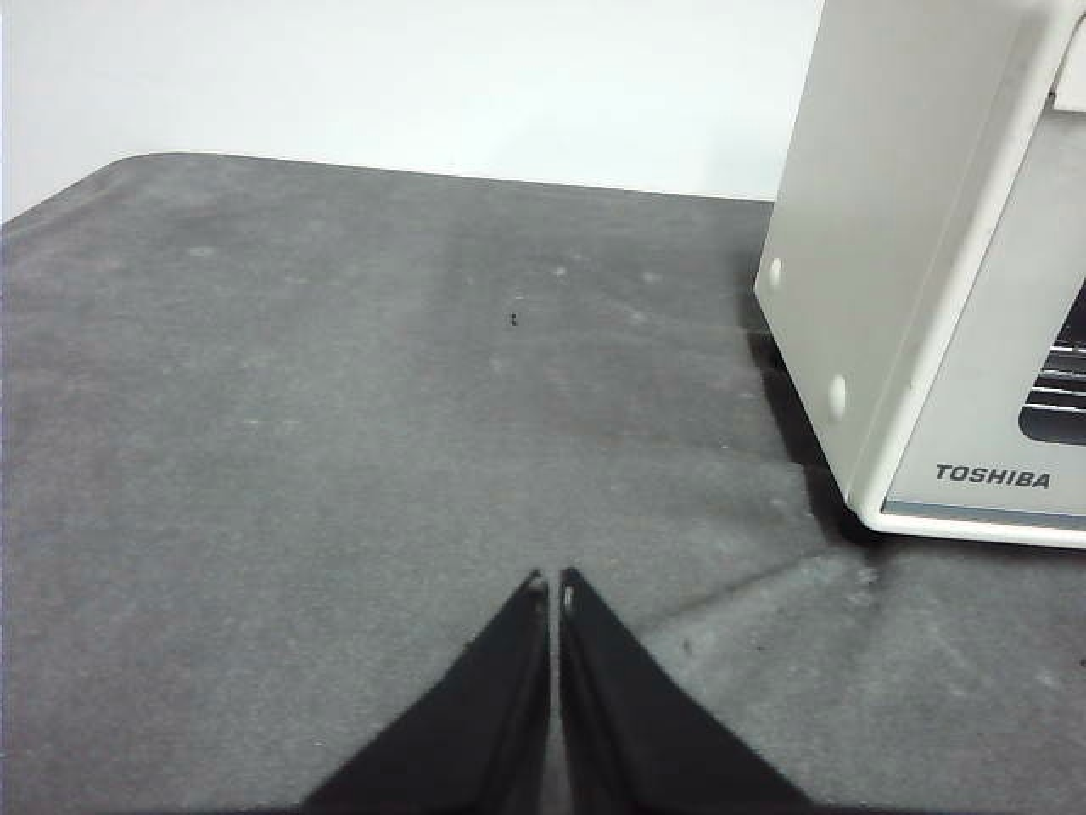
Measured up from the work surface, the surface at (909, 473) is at 5.0 cm.
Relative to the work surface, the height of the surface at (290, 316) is 0.0 cm.
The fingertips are 11.7 cm off the work surface.
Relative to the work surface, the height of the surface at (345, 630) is 0.0 cm.
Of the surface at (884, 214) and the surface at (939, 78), the surface at (939, 78) is higher.
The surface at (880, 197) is 12.8 cm above the work surface.
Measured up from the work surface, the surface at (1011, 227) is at 14.2 cm.
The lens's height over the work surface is 20.9 cm.
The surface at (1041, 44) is 18.9 cm above the work surface.
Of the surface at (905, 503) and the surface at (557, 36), the surface at (557, 36) is higher.
